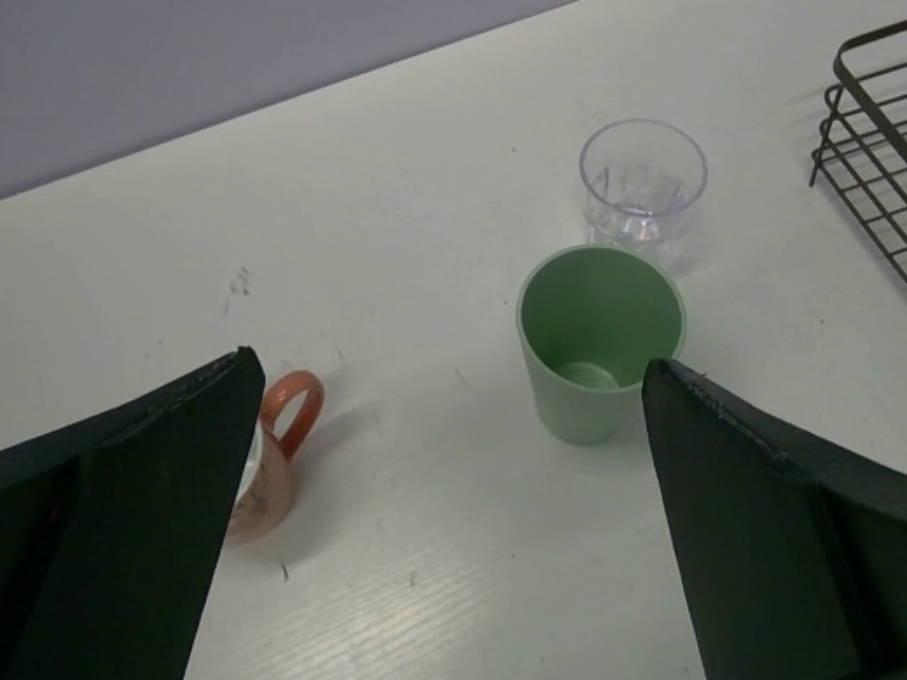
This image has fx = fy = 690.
> Answer right or left: where is the green tumbler @ <602, 313> relative to the pinkish mug @ <263, 502> in the photo?
right
> Using the green tumbler @ <602, 313> as the origin, is the pinkish mug @ <263, 502> up or down along the image's vertical axis?
down
> Can you tell me whether moving the gripper 40mm forward would bring its fingertips beyond the pinkish mug @ <263, 502>? Reply YES or NO.
NO.
